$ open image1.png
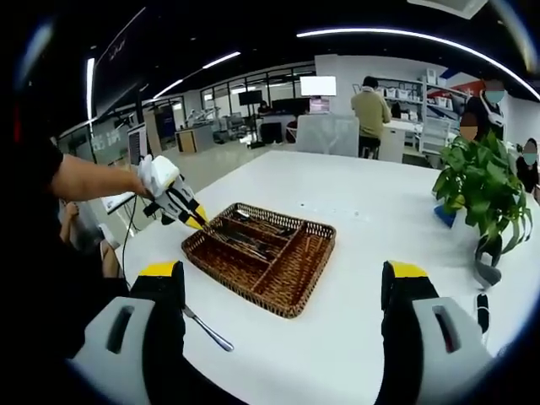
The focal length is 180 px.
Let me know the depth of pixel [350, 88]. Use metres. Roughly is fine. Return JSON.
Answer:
{"estimate_m": 4.5}
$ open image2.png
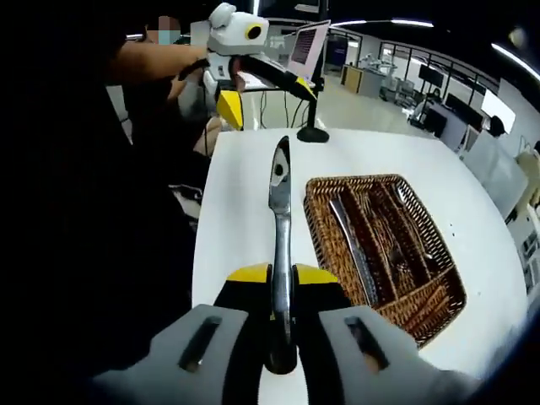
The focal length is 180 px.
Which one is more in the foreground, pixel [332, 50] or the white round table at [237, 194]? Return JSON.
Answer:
{"estimate": "white round table at [237, 194]"}
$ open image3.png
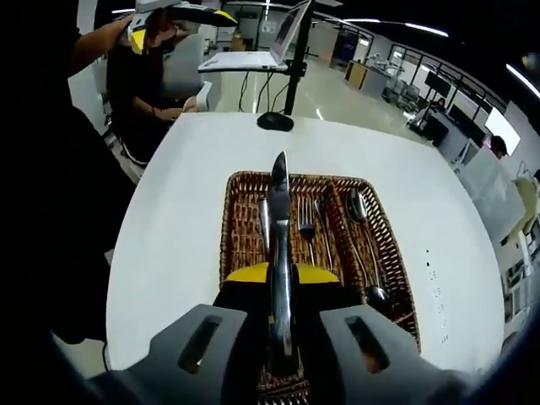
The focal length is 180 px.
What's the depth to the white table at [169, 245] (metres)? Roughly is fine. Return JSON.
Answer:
{"estimate_m": 0.2}
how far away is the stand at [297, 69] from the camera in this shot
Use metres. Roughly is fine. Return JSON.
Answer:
{"estimate_m": 0.6}
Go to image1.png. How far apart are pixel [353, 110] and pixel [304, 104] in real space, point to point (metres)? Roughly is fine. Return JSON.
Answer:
{"estimate_m": 3.0}
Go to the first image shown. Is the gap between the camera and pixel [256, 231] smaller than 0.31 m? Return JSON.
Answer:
{"estimate": false}
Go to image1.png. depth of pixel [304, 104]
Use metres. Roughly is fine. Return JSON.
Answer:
{"estimate_m": 4.7}
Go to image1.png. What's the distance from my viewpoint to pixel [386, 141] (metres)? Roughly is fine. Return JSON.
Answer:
{"estimate_m": 2.3}
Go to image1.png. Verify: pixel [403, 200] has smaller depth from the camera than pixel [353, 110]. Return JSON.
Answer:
{"estimate": true}
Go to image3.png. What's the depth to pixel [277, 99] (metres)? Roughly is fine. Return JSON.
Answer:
{"estimate_m": 2.6}
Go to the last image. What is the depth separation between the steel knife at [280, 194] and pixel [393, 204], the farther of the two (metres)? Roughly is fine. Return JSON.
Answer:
{"estimate_m": 0.2}
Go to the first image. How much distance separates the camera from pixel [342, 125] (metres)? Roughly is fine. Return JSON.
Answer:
{"estimate_m": 1.1}
